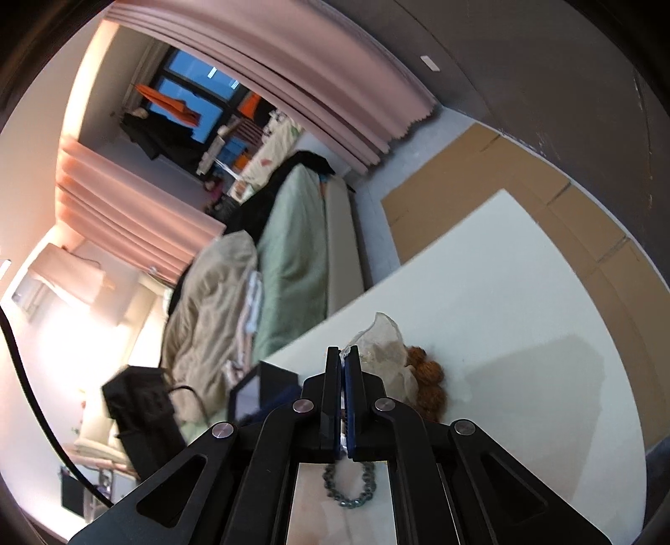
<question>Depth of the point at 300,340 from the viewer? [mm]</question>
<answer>Approx. 368 mm.</answer>
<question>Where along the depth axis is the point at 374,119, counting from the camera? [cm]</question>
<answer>Approx. 126.8 cm.</answer>
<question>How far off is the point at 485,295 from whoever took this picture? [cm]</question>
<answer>Approx. 17.6 cm.</answer>
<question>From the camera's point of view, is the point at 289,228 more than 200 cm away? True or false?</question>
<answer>False.</answer>
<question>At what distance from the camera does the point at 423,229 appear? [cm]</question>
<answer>Approx. 93.8 cm.</answer>
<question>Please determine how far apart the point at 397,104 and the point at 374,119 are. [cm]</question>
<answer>Approx. 17.1 cm.</answer>
